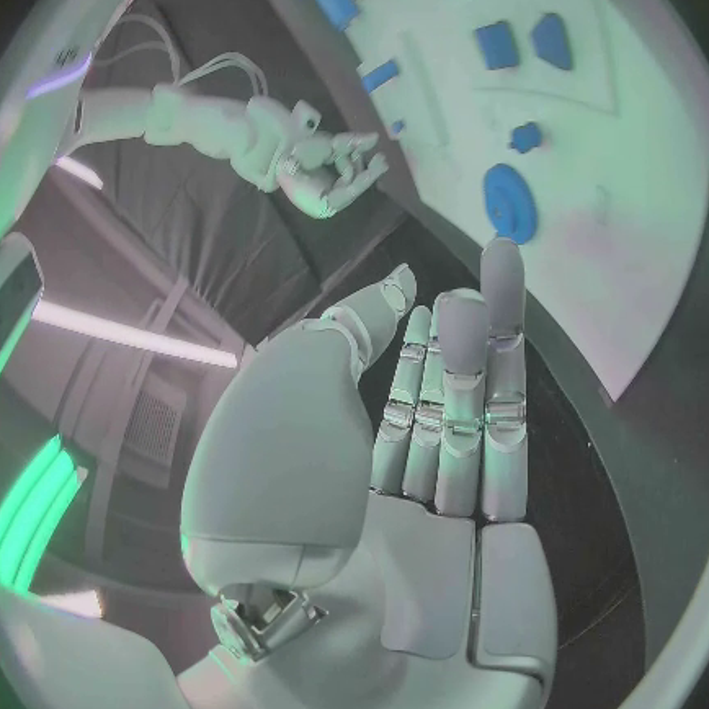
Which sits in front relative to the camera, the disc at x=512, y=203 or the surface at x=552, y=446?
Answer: disc at x=512, y=203
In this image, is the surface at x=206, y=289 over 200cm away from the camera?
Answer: No
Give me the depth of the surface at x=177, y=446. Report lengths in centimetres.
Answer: 143.0
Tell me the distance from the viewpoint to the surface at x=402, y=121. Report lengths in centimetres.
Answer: 23.2
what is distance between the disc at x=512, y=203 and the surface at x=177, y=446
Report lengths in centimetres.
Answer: 217.4
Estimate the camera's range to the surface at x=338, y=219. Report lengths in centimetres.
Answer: 101.3
